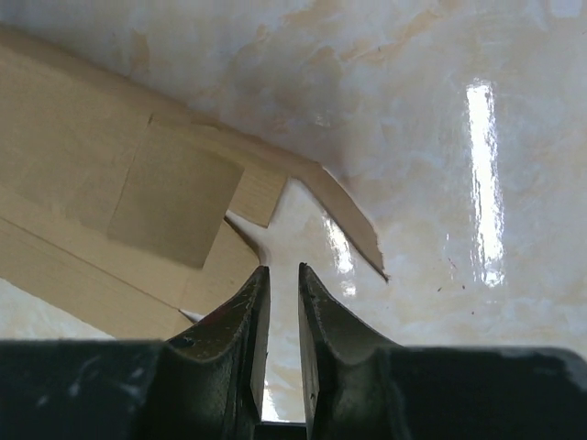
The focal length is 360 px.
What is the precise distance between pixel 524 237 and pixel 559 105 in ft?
0.223

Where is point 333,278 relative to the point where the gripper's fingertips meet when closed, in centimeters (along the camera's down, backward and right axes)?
(1.5, -7.9, 2.9)

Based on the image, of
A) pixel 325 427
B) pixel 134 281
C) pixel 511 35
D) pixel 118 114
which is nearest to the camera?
pixel 325 427

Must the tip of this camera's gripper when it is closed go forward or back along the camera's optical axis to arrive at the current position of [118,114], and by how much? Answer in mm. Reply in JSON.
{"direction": "back", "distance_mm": 21}

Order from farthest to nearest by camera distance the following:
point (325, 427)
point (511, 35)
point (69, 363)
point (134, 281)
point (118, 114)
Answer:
1. point (134, 281)
2. point (511, 35)
3. point (118, 114)
4. point (325, 427)
5. point (69, 363)

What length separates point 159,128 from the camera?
5.03 inches

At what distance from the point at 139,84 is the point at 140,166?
0.391 feet

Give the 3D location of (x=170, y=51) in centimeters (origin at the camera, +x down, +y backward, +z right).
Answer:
(-10.1, -21.0, -7.3)

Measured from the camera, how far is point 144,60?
0.216 metres

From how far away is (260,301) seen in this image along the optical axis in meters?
0.104

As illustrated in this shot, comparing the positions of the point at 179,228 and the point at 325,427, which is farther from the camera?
the point at 179,228

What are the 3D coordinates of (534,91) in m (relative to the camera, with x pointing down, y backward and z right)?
(-0.064, -0.172, 0.116)

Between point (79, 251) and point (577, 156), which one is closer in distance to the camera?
point (577, 156)

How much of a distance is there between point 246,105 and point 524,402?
7.97 inches

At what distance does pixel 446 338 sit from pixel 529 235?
0.258ft

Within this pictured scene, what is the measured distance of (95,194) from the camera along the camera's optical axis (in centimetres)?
13.2

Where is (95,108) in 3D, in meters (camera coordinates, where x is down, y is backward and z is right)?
(-0.042, -0.129, -0.072)

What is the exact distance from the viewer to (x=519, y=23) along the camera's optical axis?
0.542 feet

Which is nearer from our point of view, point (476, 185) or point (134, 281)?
point (476, 185)

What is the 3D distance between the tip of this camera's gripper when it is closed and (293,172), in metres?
0.080

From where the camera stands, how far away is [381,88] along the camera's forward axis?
7.40 inches

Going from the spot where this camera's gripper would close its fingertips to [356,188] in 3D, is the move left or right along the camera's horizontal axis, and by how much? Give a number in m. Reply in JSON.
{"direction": "right", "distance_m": 0.040}

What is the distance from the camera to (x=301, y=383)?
0.852 feet

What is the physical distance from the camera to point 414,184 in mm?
198

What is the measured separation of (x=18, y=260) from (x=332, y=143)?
0.274 meters

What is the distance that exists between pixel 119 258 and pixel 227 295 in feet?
0.287

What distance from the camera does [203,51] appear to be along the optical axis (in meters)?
0.205
